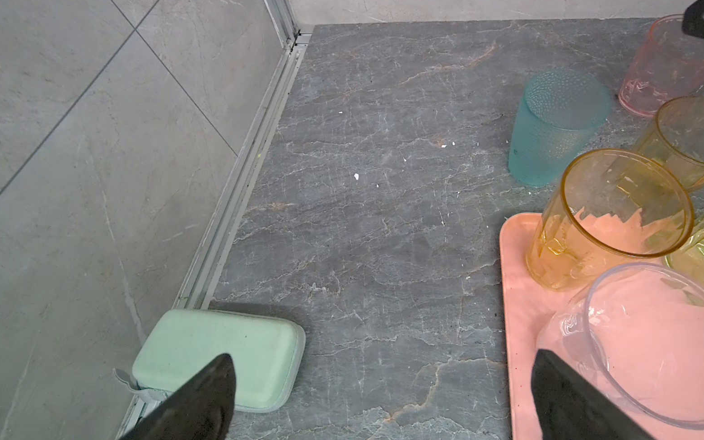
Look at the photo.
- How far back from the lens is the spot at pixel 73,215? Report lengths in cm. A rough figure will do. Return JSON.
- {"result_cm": 33}
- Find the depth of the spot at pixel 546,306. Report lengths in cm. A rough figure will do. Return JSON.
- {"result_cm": 30}
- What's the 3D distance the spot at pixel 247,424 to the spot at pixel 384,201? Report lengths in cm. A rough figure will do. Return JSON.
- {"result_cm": 27}
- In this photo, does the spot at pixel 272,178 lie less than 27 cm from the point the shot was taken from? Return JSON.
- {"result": false}
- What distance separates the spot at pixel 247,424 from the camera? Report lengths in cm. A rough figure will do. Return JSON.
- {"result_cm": 33}
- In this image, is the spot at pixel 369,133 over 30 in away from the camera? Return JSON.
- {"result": false}
